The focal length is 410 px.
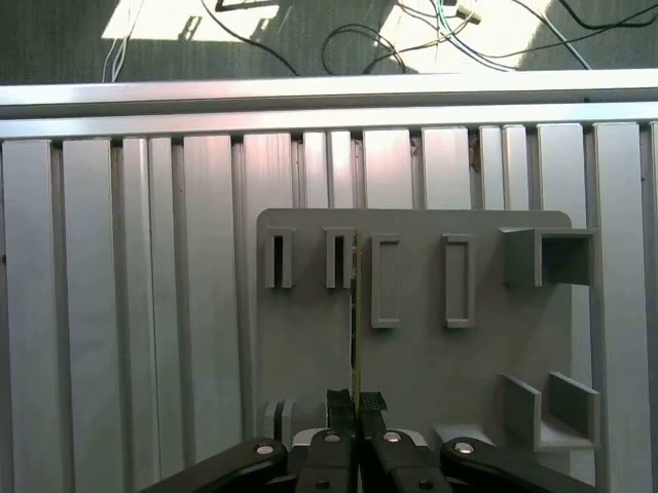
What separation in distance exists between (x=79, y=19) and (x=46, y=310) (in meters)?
1.173

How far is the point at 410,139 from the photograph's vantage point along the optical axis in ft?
0.902

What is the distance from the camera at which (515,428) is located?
249 mm

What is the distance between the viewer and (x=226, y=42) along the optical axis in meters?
1.095

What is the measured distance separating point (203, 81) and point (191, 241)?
107 mm

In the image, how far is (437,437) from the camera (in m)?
0.260

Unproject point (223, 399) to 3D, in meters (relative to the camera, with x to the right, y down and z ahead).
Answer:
(-0.068, 0.096, 0.267)

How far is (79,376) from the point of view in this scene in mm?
265

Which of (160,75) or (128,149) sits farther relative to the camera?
(160,75)

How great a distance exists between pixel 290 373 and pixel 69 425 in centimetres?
15.2

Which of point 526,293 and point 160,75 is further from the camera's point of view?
point 160,75

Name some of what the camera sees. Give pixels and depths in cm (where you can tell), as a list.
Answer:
- holder tray (422, 381): 26.3 cm
- ram (357, 319)

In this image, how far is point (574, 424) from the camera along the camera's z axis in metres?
0.240

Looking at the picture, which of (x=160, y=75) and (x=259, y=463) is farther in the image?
(x=160, y=75)

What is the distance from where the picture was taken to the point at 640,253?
0.274 metres

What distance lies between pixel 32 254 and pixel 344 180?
212 mm

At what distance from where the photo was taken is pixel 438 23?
1107 mm

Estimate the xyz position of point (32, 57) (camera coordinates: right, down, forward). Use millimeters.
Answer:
(-800, -531, 1092)
